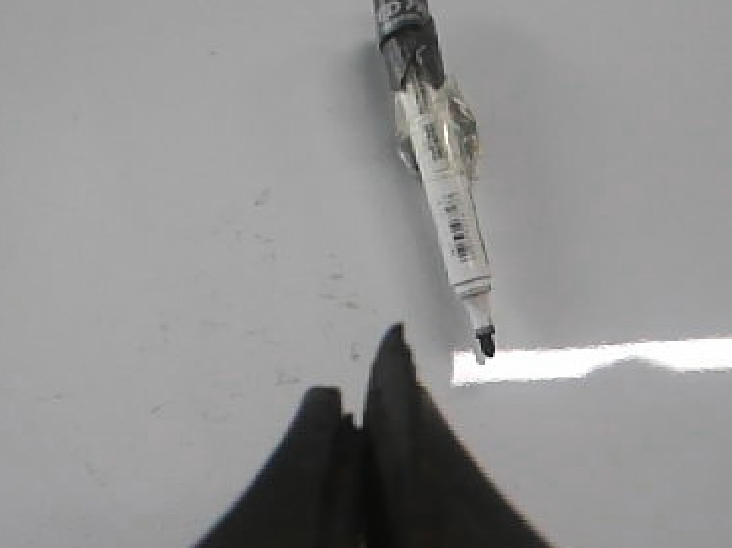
If I'm looking through this camera, how far away is point 97,215 (cm)?
35.6 cm.

distance camera point 646,36
Use cm.
36.0 cm.

Find the distance between point 146,444 and point 97,215. Use cm.
8.5 cm.

Work out how far point 192,527 is from the camera's viewpoint. Use cm.
33.7 cm.

Which has the lower depth value, point 146,444 or point 377,499?
Point 377,499.

Along the viewing direction, how far away is point 693,545 (cm)?
33.0 cm.

At what distance from the camera does point 184,365 appear (cm)?
34.6 cm.

Give the 3D distance separating point 184,365 and point 646,36. Use cm.
20.9 cm.

